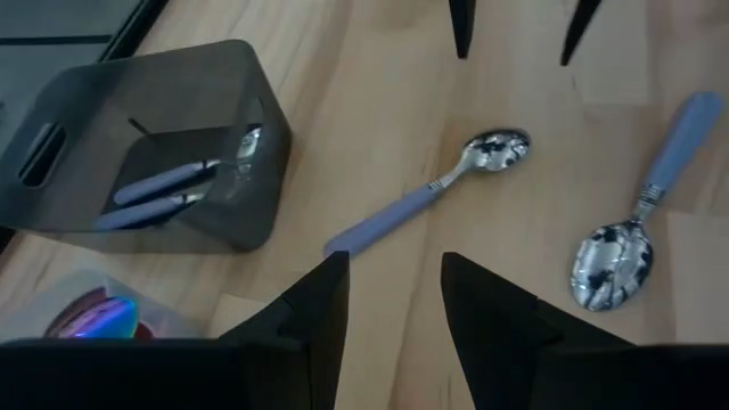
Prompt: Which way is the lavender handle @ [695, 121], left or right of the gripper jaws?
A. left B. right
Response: B

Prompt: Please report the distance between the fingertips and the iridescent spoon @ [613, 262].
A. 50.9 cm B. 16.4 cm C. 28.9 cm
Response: B

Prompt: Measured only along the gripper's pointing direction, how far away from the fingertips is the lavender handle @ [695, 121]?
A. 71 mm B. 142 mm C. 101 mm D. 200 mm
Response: B

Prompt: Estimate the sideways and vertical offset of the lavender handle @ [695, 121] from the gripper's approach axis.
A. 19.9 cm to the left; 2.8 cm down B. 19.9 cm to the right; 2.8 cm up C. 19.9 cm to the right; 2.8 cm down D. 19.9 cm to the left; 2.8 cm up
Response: B

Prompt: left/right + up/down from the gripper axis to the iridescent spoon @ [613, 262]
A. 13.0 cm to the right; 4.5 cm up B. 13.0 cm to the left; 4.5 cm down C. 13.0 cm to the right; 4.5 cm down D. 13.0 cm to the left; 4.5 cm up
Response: C

